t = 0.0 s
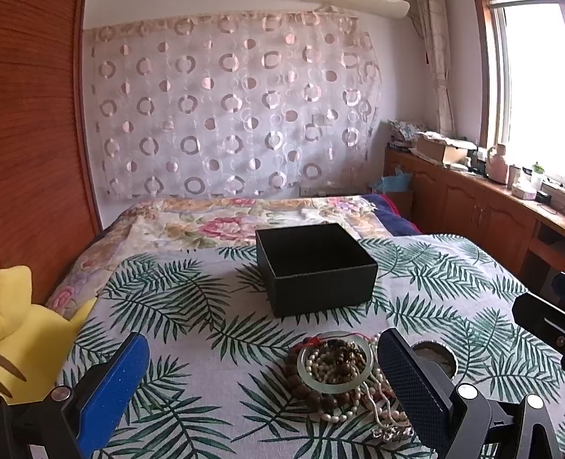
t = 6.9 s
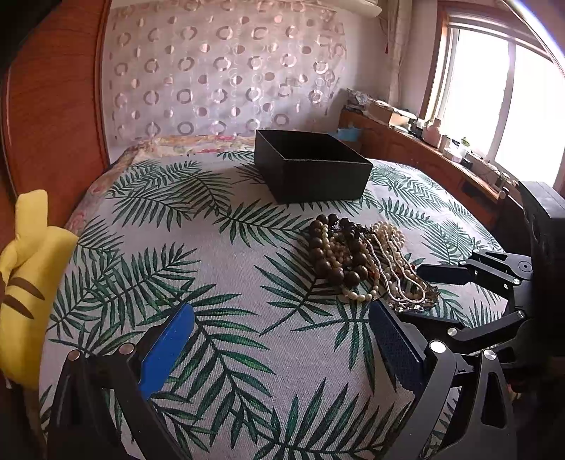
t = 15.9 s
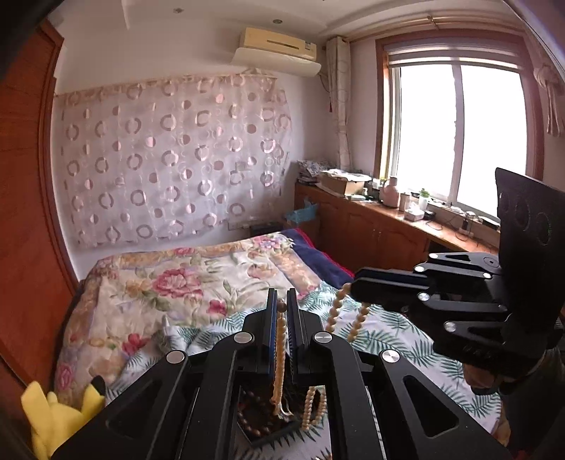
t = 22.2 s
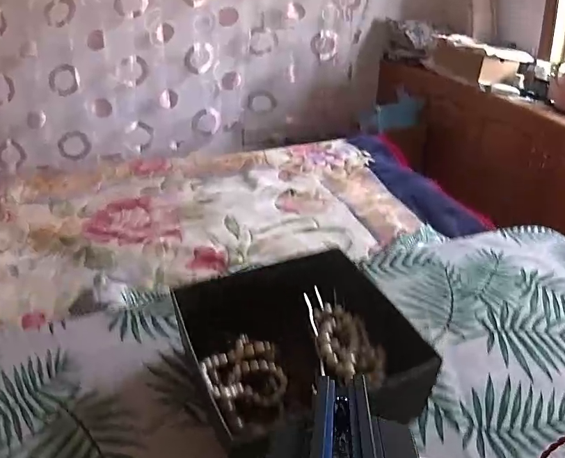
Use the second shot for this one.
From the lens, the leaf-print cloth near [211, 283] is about 0.16 m away.
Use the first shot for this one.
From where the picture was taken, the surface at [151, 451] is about 0.15 m away.
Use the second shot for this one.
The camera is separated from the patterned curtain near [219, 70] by 1.43 m.
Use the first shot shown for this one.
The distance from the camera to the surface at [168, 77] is 1.76 m.
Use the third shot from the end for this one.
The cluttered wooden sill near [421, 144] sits 1.21 m from the camera.
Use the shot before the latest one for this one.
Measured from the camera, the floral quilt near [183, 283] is 1.01 m away.
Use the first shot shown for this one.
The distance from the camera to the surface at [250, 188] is 2.23 m.
